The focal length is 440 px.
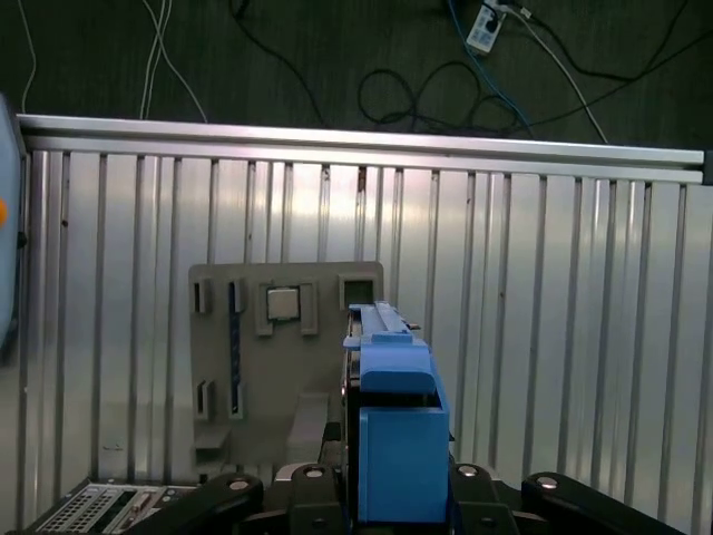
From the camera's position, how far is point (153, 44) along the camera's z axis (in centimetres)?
130.0

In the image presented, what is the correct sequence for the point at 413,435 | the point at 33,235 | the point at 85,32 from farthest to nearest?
1. the point at 85,32
2. the point at 33,235
3. the point at 413,435

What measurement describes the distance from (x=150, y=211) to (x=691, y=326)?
0.615 m

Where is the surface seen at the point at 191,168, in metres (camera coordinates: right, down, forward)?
(-0.176, -0.112, 0.477)

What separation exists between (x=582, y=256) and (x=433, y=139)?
0.688 ft

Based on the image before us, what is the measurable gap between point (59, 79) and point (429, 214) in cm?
135.6

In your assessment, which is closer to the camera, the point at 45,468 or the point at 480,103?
the point at 45,468

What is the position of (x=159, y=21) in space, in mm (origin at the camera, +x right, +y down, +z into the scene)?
(-576, -745, 1299)

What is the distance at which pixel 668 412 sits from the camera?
0.496 m

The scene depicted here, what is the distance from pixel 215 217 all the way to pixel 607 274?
17.32 inches

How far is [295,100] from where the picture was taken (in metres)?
1.312

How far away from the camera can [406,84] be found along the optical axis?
51.80 inches

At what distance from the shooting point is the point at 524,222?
487 mm

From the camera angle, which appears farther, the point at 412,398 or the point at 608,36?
the point at 608,36

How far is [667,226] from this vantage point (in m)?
0.491

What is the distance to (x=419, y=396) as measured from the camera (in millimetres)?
112

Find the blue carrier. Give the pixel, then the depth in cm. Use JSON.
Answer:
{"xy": [394, 411], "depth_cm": 10.7}

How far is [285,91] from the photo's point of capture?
1310 millimetres
